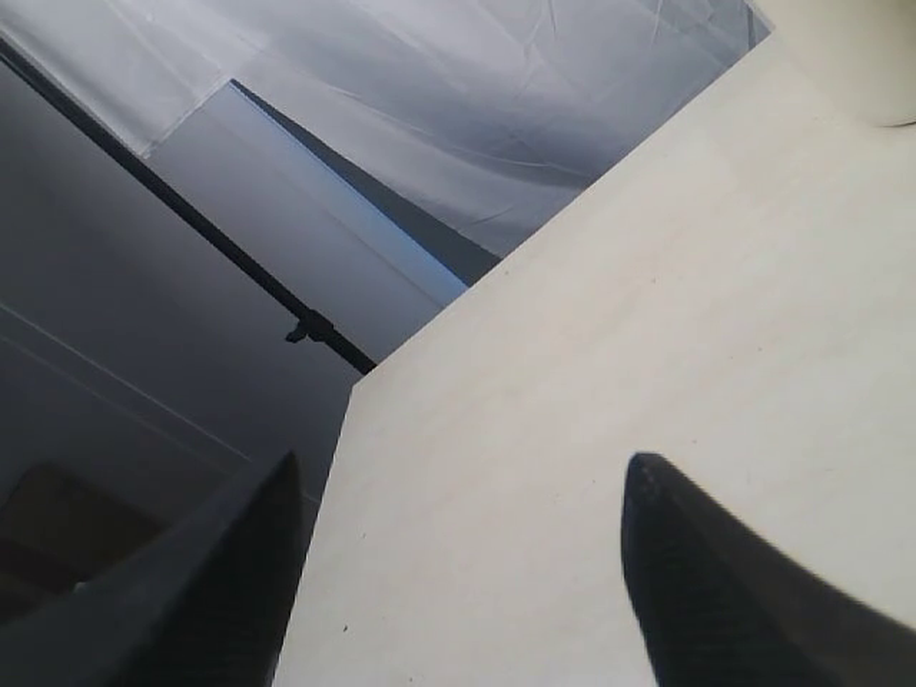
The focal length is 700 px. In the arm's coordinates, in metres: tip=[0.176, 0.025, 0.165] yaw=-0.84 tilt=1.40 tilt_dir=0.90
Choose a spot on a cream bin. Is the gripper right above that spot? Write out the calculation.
Cream bin: pixel (859, 59)
Where the gripper would land: below the picture
Offset right in the picture ≈ 0.148 m
Offset up in the picture ≈ 0.303 m
Picture right, in the arm's axes = (cos(yaw), sin(yaw)) = (cos(-0.84), sin(-0.84)) = (0.667, -0.745)
Picture up, in the arm's axes = (-sin(yaw), cos(yaw)) = (0.745, 0.667)
Move = offset right × picture right + offset up × picture up = 0.148 × (0.667, -0.745) + 0.303 × (0.745, 0.667) = (0.324, 0.092) m
Goal = tip + move = (0.176, 0.025) + (0.324, 0.092) = (0.500, 0.117) m
Length of the move = √(0.324² + 0.092²) = 0.337 m
Lined up (within 0.02 m)? 0.337 ≥ 0.02, so no
